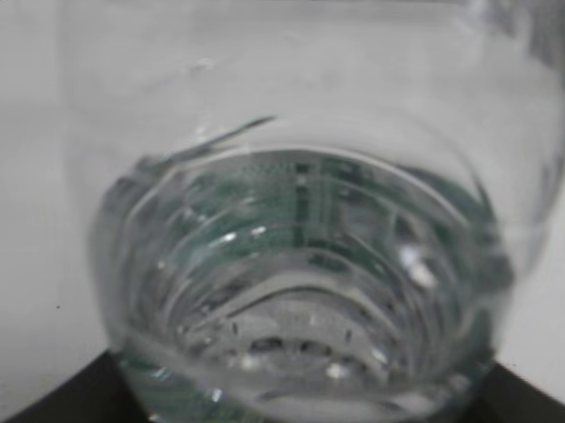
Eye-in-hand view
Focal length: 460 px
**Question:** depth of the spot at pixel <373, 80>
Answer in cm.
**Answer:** about 36.9 cm

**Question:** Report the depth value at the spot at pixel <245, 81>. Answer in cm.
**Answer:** about 36.3 cm

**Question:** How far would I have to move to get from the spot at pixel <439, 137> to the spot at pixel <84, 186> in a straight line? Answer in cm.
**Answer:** about 22.7 cm

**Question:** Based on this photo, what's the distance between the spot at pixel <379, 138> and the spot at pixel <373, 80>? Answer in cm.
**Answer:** about 8.2 cm

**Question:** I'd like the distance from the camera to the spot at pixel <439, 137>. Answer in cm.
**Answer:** about 31.4 cm

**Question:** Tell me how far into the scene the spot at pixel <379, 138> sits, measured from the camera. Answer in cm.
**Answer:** about 30.9 cm

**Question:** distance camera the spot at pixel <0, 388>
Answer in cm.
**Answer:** about 15.1 cm

